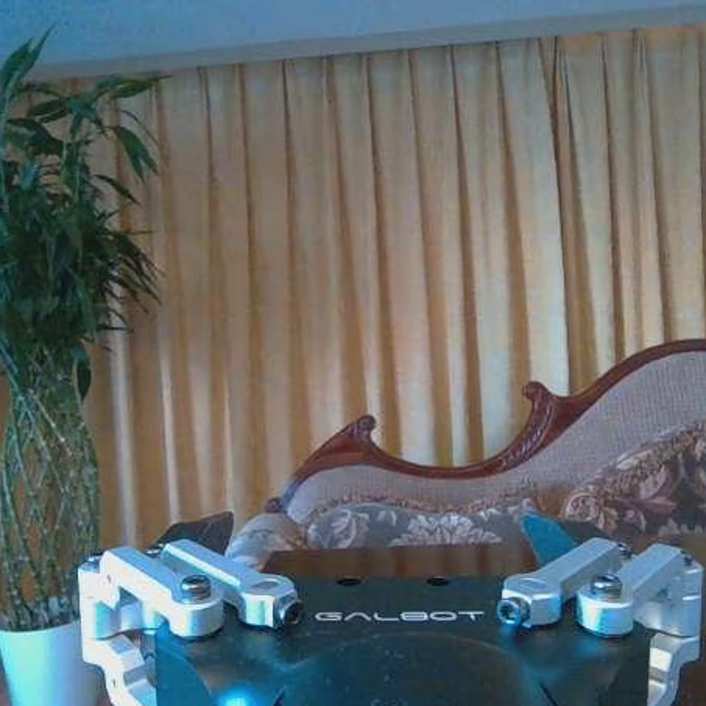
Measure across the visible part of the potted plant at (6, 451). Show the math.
True size: about 189.4 cm
Endpoints: (0, 70), (11, 701)
Size in the image = sqrt((11 - 0)^2 + (701 - 70)^2) = 631 px
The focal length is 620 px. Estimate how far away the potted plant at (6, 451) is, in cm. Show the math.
Depth = focal length * true size / size in the image = 620 * 189.4 / 631 = 186.1 cm
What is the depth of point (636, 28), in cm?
248.1
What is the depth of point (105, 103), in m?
2.47
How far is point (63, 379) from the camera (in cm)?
196.4
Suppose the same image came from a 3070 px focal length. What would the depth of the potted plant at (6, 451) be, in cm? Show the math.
Depth = focal length * true size / size in the image = 3070 * 189.4 / 631 = 921.5 cm
